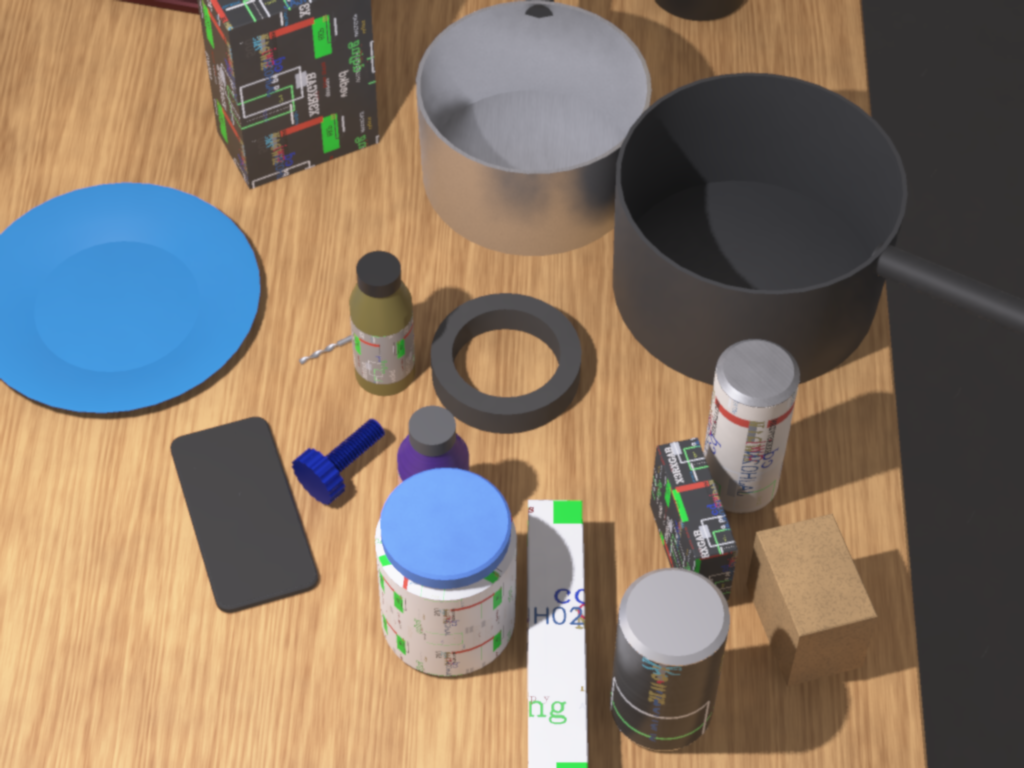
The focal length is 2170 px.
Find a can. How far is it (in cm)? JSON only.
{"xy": [750, 422], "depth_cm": 137.4}
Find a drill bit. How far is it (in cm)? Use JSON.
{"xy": [327, 349], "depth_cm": 153.9}
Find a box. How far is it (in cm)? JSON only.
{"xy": [692, 514], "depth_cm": 137.9}
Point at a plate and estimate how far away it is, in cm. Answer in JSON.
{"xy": [121, 296], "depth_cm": 156.3}
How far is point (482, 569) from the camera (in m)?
1.30
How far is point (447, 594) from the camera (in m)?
1.31
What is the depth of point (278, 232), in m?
1.60
